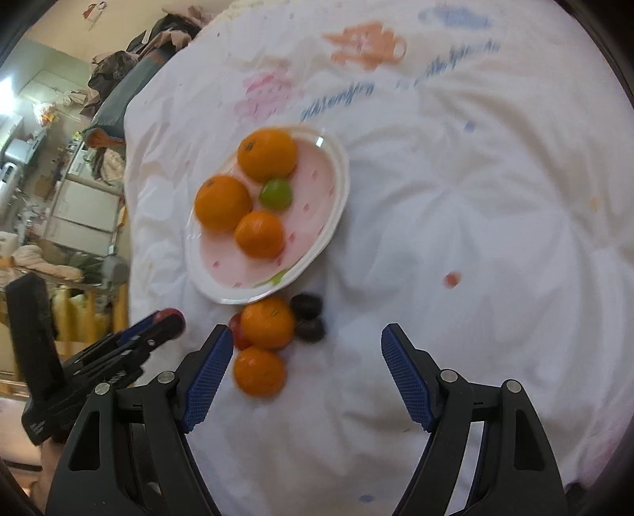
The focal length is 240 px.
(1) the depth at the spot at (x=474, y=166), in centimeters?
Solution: 14.6
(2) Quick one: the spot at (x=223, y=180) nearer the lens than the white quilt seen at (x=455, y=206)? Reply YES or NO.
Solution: NO
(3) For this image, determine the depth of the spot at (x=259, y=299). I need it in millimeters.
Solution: 186
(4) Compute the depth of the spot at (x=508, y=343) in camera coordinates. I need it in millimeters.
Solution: 106
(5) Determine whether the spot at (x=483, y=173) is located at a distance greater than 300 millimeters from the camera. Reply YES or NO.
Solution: NO
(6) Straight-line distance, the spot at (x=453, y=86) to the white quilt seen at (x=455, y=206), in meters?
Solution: 0.132
